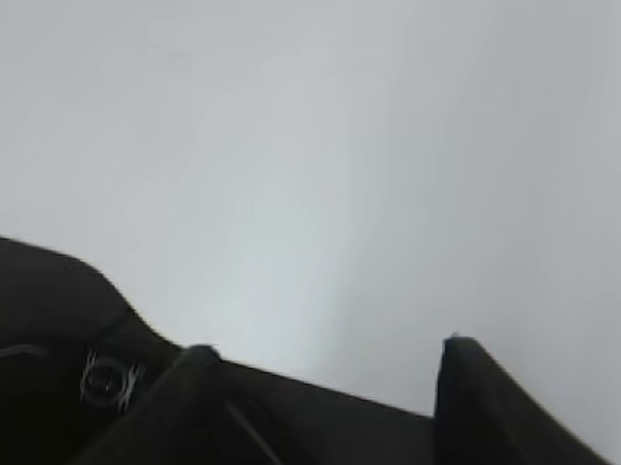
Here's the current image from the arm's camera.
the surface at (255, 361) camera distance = 30.3 centimetres
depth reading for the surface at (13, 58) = 33.0 centimetres
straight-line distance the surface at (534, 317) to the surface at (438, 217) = 5.8 centimetres
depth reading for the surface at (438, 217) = 30.2 centimetres
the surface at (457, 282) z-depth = 29.8 centimetres
